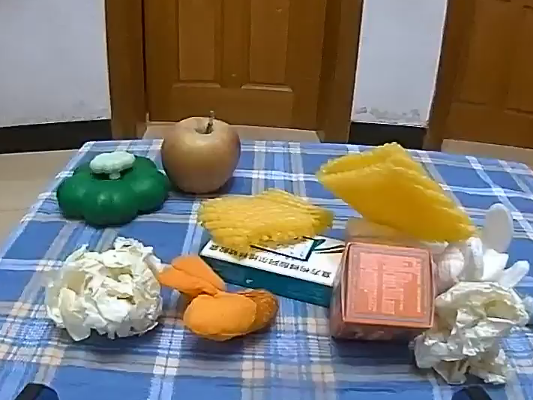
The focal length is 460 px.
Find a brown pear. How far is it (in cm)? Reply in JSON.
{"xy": [199, 153], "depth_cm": 37.1}
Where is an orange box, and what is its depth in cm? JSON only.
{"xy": [384, 293], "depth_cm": 23.1}
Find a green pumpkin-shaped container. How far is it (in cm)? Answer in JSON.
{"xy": [112, 191], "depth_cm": 35.0}
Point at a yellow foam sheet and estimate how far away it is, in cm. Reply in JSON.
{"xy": [396, 193], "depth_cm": 25.3}
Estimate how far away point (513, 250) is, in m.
0.35
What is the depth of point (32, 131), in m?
1.77
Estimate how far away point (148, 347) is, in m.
0.25
